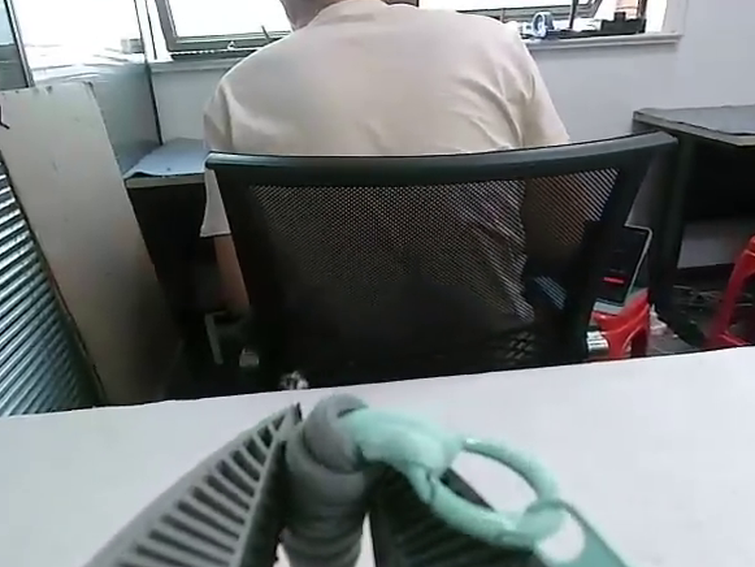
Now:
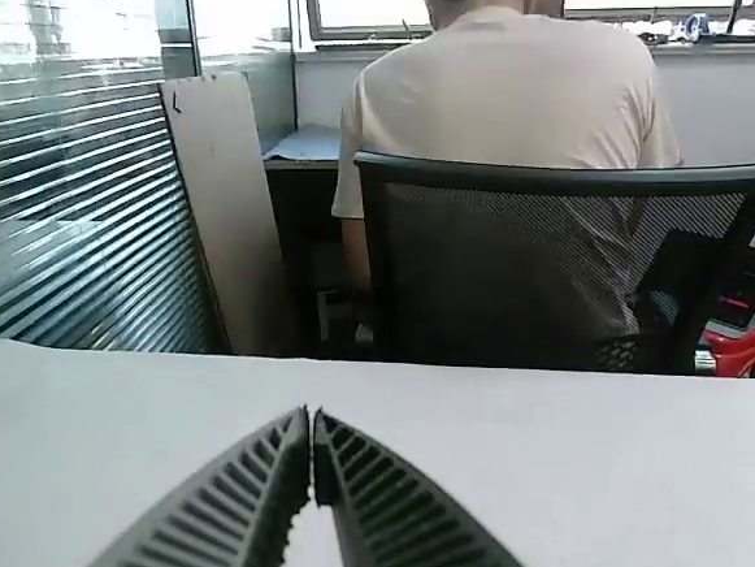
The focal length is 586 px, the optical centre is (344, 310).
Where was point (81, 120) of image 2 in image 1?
out of view
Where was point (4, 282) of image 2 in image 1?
out of view
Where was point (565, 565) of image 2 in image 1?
out of view
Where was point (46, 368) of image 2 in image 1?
out of view
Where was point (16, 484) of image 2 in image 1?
out of view
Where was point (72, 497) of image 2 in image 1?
out of view
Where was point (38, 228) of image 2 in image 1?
out of view
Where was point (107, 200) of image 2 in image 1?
out of view
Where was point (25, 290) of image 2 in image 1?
out of view
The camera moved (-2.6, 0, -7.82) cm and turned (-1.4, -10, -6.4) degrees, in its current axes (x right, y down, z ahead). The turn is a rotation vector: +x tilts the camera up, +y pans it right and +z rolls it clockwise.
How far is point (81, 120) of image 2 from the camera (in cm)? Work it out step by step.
Same point in image 1: out of view, so can't triangulate
Depth by eye ≈ 91.0 cm
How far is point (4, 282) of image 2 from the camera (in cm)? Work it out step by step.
Same point in image 1: out of view, so can't triangulate
Depth by eye ≈ 76.1 cm
